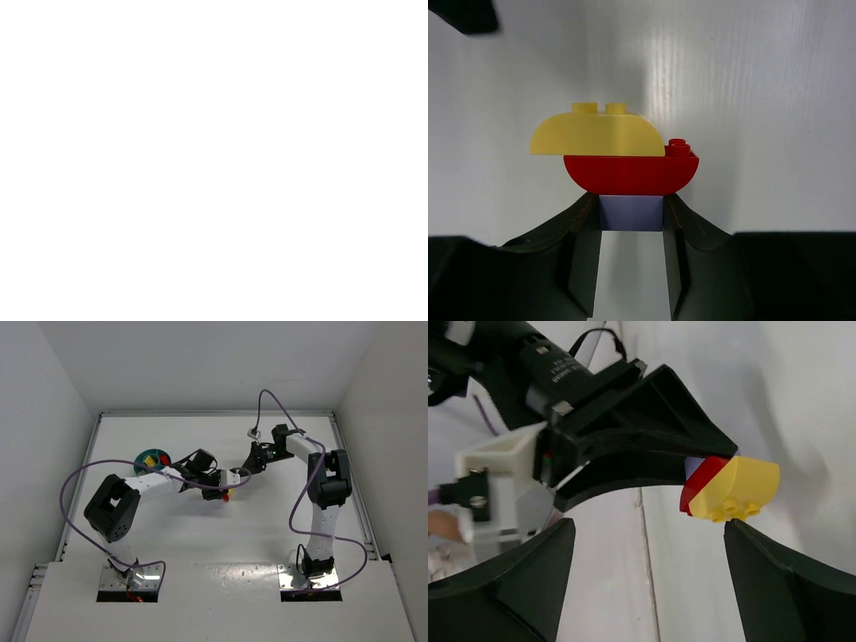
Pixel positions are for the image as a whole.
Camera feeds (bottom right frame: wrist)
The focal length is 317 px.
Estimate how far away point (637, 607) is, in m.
0.455
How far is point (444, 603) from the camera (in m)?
0.056
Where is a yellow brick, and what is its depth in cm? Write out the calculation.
Position in the image: (745, 485)
Opposite edges: (712, 519), (768, 462)
Size in the image = sqrt((768 - 712)^2 + (519 - 462)^2) = 80 px
Actual size: about 5.0 cm
Distance = focal length * actual size / size in the image = 317 * 5.0 / 80 = 19.8 cm
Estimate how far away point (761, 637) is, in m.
0.101
